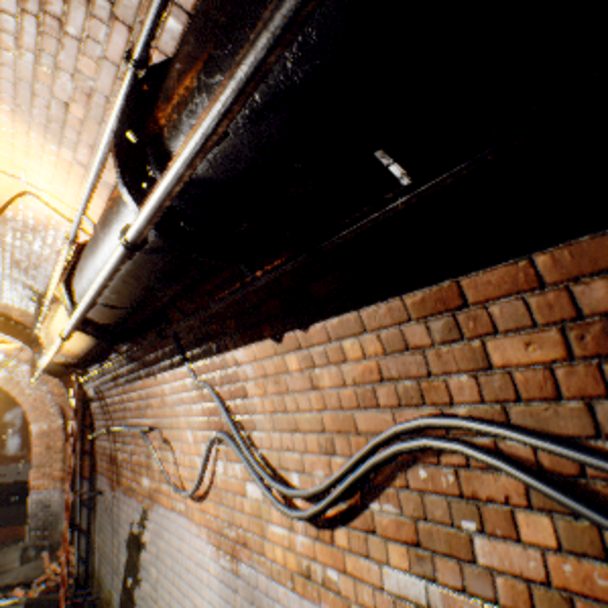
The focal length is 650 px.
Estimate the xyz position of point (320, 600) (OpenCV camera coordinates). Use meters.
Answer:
(0.07, 1.29, 3.29)

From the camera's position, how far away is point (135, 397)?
7209 mm

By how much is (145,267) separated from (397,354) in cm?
93

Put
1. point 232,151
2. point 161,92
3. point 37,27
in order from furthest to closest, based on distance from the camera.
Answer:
point 37,27 → point 161,92 → point 232,151

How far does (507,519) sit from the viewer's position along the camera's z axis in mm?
2027

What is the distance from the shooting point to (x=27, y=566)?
15.6 meters

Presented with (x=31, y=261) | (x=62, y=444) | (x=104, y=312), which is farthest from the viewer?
(x=62, y=444)

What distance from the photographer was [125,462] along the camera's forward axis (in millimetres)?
8260

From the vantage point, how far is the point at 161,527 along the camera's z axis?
6.42 m

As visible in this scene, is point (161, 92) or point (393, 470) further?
point (393, 470)

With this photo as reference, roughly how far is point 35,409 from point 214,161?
54.3ft

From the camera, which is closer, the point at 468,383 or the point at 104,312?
the point at 468,383

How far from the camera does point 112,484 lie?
30.2 feet

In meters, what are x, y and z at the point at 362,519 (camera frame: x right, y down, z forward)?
(0.24, 0.82, 2.85)

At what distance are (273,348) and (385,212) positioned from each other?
79.4 inches

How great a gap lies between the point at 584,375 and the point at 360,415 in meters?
1.21

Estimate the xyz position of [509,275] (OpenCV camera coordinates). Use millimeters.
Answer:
(548, -88, 1759)

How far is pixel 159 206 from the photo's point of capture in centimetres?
129

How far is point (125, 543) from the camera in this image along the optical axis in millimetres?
8175

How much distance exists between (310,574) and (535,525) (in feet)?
5.58

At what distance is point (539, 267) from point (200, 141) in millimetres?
1027

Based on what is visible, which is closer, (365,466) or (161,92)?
(161,92)

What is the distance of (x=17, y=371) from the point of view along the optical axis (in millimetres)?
16221
